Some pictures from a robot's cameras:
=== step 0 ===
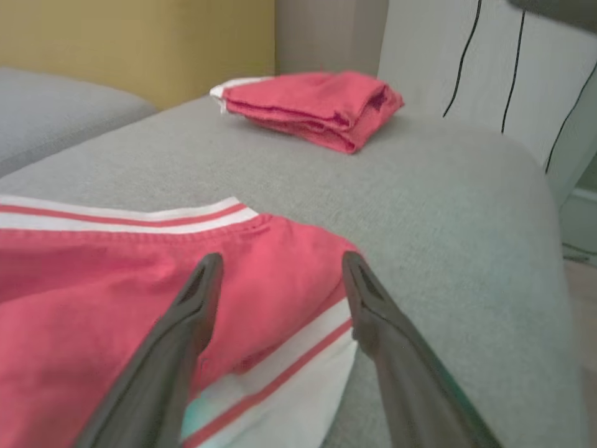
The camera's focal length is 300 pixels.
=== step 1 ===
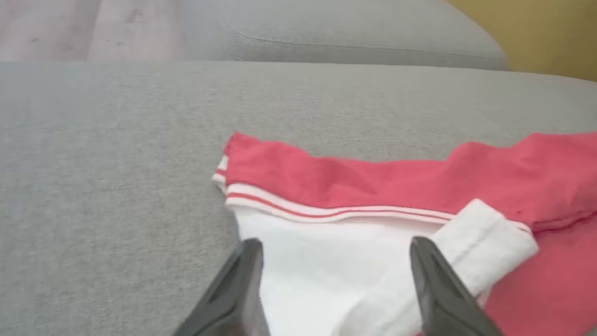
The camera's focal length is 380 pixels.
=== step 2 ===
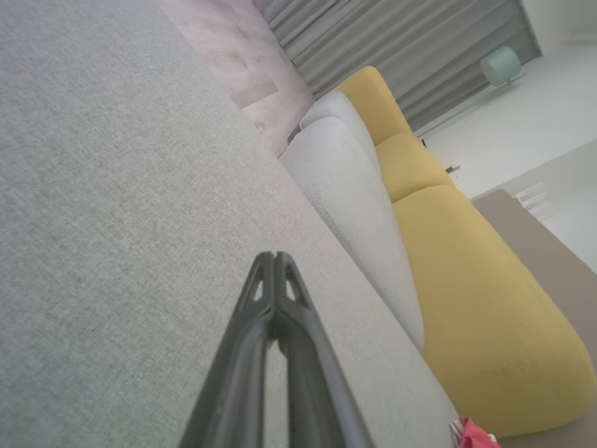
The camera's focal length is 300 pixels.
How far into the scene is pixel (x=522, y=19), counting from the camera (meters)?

2.991 metres.

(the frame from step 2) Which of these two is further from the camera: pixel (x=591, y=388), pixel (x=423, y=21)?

Pixel (x=423, y=21).

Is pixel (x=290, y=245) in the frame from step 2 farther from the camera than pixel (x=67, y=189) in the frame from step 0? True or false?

True.

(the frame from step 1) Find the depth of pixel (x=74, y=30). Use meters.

1.288 metres.

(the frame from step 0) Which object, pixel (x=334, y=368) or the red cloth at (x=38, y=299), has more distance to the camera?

Pixel (x=334, y=368).

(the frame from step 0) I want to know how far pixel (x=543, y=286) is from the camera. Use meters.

0.194 metres.

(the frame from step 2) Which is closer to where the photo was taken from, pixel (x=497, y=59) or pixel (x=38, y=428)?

Pixel (x=38, y=428).

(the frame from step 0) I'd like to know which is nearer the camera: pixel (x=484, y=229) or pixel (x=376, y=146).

Pixel (x=484, y=229).

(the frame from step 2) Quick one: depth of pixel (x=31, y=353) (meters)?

0.099 metres.

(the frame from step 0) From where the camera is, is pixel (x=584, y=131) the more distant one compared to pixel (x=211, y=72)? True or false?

True.

